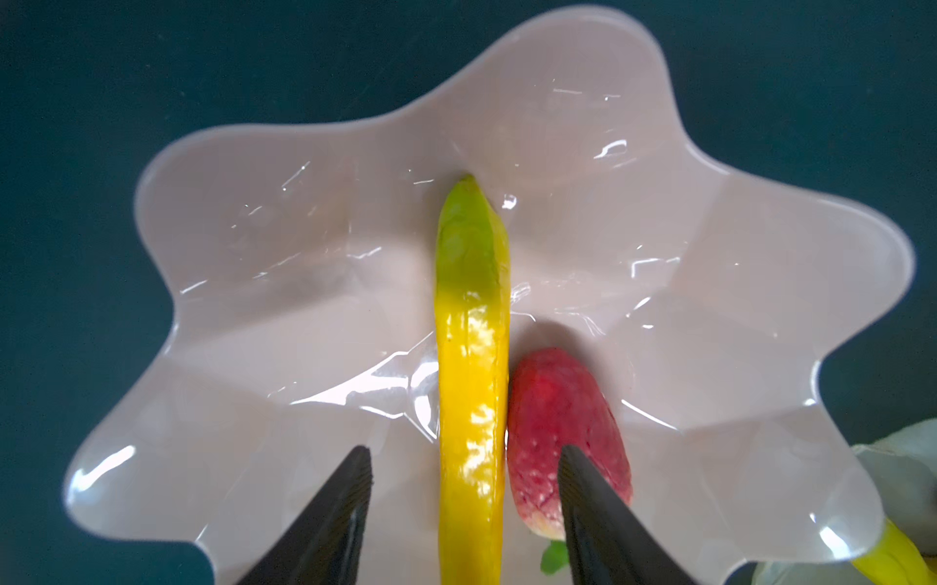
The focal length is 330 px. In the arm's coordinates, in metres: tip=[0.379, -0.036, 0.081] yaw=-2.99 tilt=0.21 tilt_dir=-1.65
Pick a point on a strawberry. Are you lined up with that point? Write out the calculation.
Strawberry: pixel (558, 405)
Where the gripper would land: (461, 408)
Error right in the image ~ 0.040 m
Error up in the image ~ -0.005 m
Image right, in the arm's axes = (cos(yaw), sin(yaw)) = (cos(-2.99), sin(-2.99)) = (-0.989, -0.151)
Image up, in the arm's axes = (-sin(yaw), cos(yaw)) = (0.151, -0.989)
Move = error right * image right + error up * image up = 0.040 * (-0.989, -0.151) + (-0.005) * (0.151, -0.989) = (-0.040, -0.001) m
Goal = tip + move = (0.379, -0.036) + (-0.040, -0.001) = (0.339, -0.037) m
Length of the move = sqrt((-0.040)**2 + (-0.001)**2) = 0.040 m
Lined up (within 0.02 m)? 0.040 >= 0.02, so no
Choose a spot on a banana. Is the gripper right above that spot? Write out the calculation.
Banana: pixel (471, 354)
Where the gripper would land: (461, 408)
Error right in the image ~ 0.003 m
Error up in the image ~ 0.022 m
Image right, in the arm's axes = (cos(yaw), sin(yaw)) = (cos(-2.99), sin(-2.99)) = (-0.989, -0.151)
Image up, in the arm's axes = (-sin(yaw), cos(yaw)) = (0.151, -0.989)
Move = error right * image right + error up * image up = 0.003 * (-0.989, -0.151) + 0.022 * (0.151, -0.989) = (0.000, -0.022) m
Goal = tip + move = (0.379, -0.036) + (0.000, -0.022) = (0.379, -0.058) m
Length of the move = sqrt(0.000**2 + (-0.022)**2) = 0.022 m
Lined up (within 0.02 m)? 0.022 >= 0.02, so no
